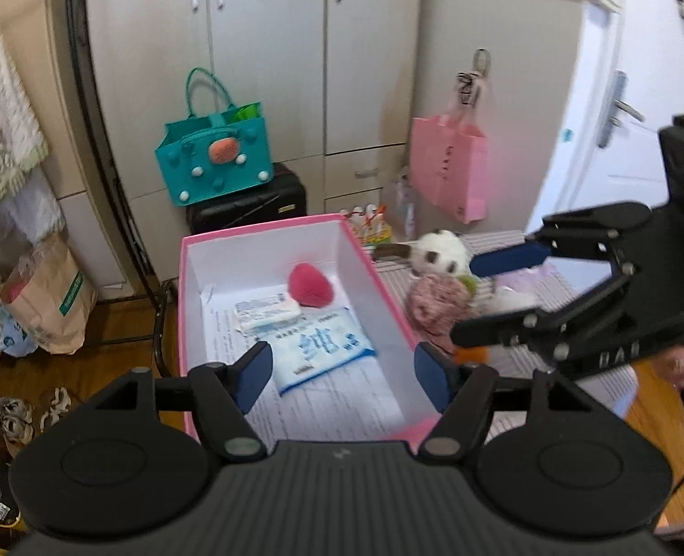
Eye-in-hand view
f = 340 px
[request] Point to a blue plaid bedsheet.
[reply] not found
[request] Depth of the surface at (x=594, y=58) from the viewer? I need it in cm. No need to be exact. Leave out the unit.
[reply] 48
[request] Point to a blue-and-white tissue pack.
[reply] (x=323, y=352)
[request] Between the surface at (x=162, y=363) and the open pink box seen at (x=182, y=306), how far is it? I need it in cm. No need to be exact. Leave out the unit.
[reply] 78
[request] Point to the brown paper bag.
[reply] (x=49, y=301)
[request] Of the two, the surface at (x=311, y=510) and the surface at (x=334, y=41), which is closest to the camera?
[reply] surface at (x=311, y=510)
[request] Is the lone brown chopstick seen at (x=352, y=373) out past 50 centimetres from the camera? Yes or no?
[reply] not in the image
